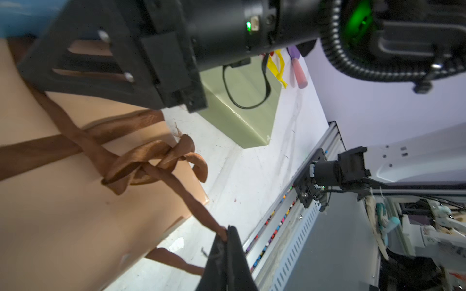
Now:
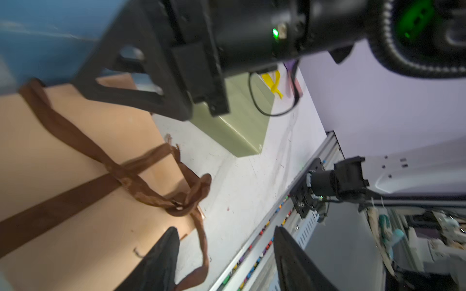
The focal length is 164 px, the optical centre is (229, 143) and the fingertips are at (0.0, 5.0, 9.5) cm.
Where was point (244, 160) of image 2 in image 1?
[250, 151]
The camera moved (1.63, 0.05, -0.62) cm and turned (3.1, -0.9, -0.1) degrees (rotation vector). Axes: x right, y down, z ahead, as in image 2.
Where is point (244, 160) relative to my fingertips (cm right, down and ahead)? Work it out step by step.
In image 1: (250, 151)
Lens distortion: small
Without the rotation = (250, 151) rotated by (-3.1, 0.9, 0.1) degrees = (253, 160)
Shift in x = 253 - 244 = 9 px, too small to triangulate
Depth by eye: about 33.2 cm
Right of the camera: about 3.1 cm
Down from the camera: about 3.2 cm
From the fingertips = (right, down, depth) - fingertips = (3.1, 3.2, 33.2) - (0.0, 5.0, 9.5) = (3.1, -1.8, 23.7) cm
Would the fingertips close on that exact spot? no
